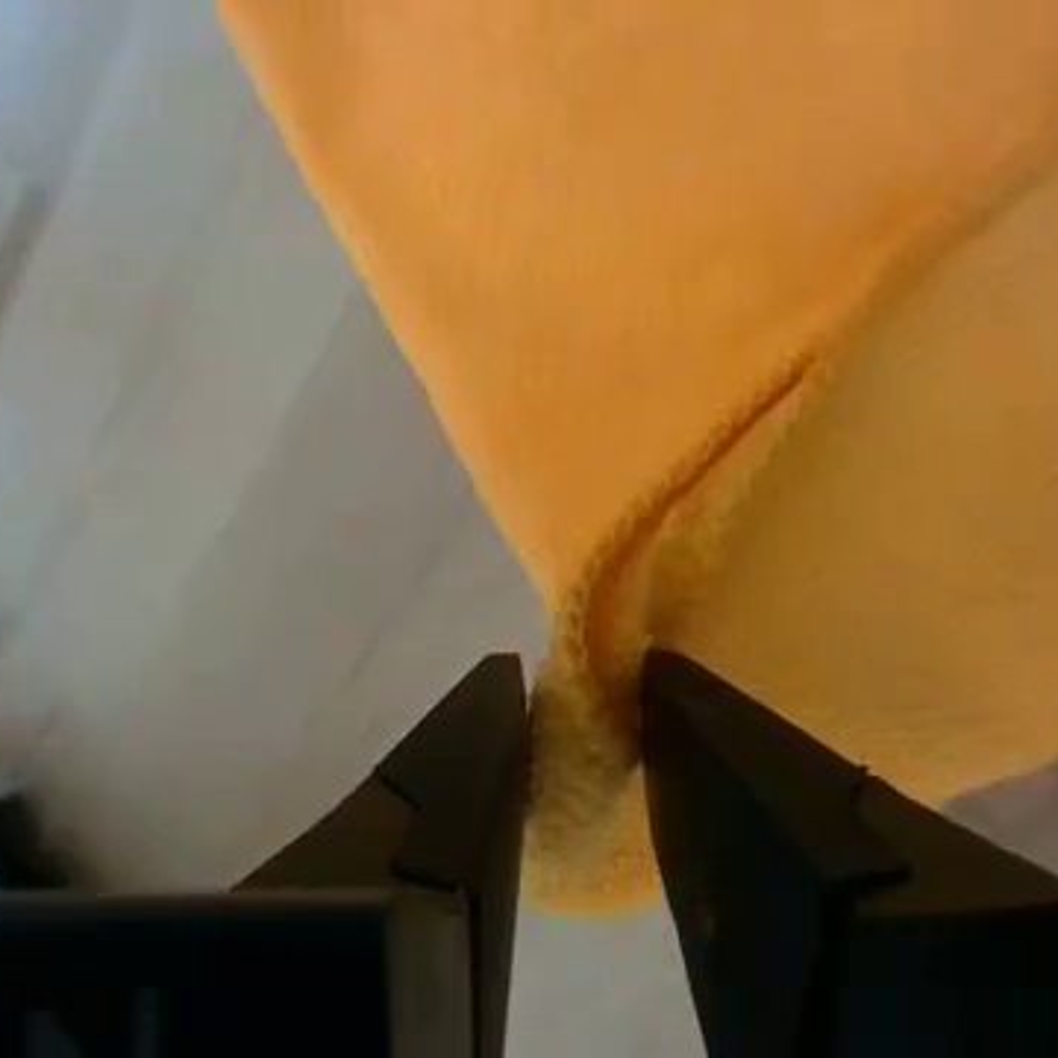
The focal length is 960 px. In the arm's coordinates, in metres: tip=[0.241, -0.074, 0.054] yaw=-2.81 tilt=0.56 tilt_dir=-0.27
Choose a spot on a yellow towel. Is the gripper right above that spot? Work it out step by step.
Yellow towel: at (894, 292)
Spot straight below the gripper: (707, 632)
Error right in the picture ≈ 0.030 m
Error up in the picture ≈ 0.054 m
Picture right, in the arm's axes = (cos(yaw), sin(yaw)) = (cos(-2.81), sin(-2.81)) = (-0.946, -0.326)
Picture up, in the arm's axes = (-sin(yaw), cos(yaw)) = (0.326, -0.946)
Move = error right × picture right + error up × picture up = 0.030 × (-0.946, -0.326) + 0.054 × (0.326, -0.946) = (-0.011, -0.061) m
Target = tip + move = (0.241, -0.074) + (-0.011, -0.061) = (0.230, -0.135) m
Length of the move = √((-0.011)² + (-0.061)²) = 0.062 m
Lined up (within 0.02 m)? 0.062 ≥ 0.02, so no
